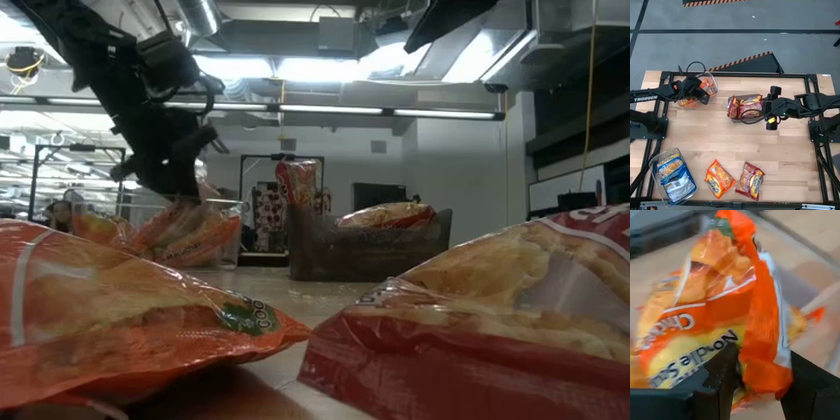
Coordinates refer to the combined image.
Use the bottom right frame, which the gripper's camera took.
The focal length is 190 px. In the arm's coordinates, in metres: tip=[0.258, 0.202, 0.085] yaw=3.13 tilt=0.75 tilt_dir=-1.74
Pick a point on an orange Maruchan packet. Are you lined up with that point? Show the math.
Orange Maruchan packet: at (716, 302)
Where the gripper would land if lowered straight down: (753, 349)
Error right in the picture ≈ -0.022 m
Error up in the picture ≈ 0.022 m
Picture right, in the arm's axes = (cos(yaw), sin(yaw)) = (cos(3.13), sin(3.13)) = (-1.000, 0.012)
Picture up, in the arm's axes = (-sin(yaw), cos(yaw)) = (-0.012, -1.000)
Move = error right · picture right + error up · picture up = -0.022 · (-1.000, 0.012) + 0.022 · (-0.012, -1.000) = (0.022, -0.022) m
Target = tip + move = (0.258, 0.202) + (0.022, -0.022) = (0.280, 0.180) m
Length of the move = √(0.022² + (-0.022)²) = 0.031 m
Lined up (within 0.02 m)? 0.031 ≥ 0.02, so no
